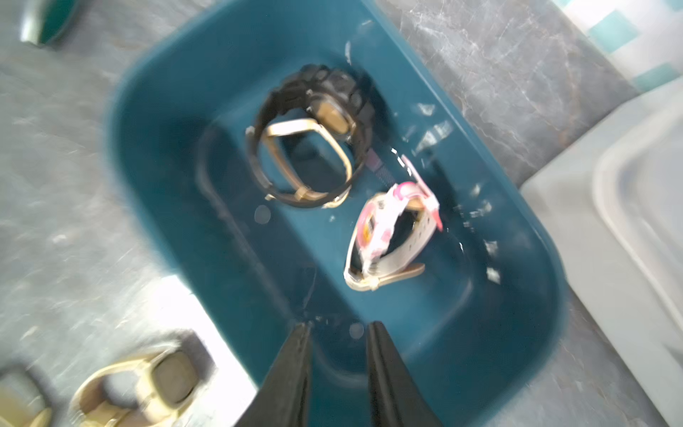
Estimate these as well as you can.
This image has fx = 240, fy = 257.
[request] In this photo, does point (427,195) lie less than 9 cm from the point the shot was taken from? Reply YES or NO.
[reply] NO
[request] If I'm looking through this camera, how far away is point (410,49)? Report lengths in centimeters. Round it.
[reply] 13 cm
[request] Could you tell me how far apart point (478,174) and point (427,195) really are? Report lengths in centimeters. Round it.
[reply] 3 cm
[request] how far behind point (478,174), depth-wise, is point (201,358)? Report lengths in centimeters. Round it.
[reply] 4 cm
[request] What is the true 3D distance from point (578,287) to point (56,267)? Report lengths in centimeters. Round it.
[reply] 39 cm
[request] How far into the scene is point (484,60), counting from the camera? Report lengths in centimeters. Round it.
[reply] 20 cm
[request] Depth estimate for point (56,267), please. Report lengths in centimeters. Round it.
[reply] 18 cm
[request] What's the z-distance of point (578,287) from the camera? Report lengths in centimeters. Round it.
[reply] 18 cm
